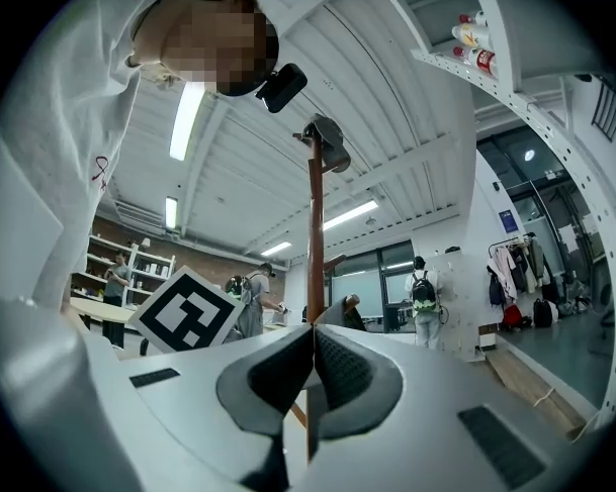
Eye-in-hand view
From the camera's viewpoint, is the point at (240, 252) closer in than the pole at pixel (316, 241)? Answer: nope
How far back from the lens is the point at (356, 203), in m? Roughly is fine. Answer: 2.69 meters
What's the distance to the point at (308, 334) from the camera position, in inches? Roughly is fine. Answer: 4 inches
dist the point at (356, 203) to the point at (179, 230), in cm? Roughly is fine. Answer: 451 centimeters
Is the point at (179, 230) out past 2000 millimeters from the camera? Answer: yep
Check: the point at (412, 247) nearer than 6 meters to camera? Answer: yep
